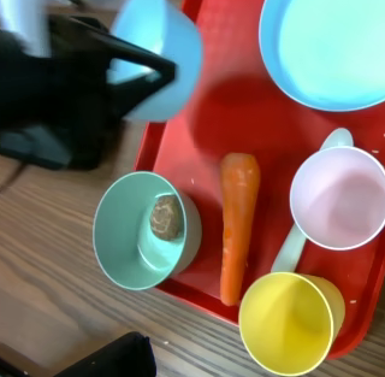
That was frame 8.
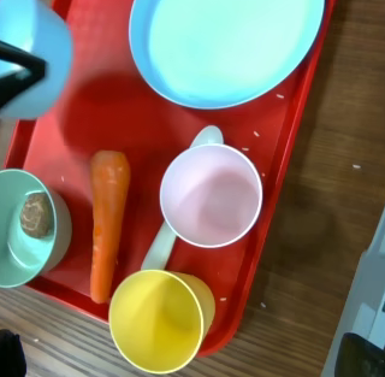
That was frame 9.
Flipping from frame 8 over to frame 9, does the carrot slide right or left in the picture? left
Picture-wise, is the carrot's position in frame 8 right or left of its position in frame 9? right
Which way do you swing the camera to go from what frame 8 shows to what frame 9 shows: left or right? right
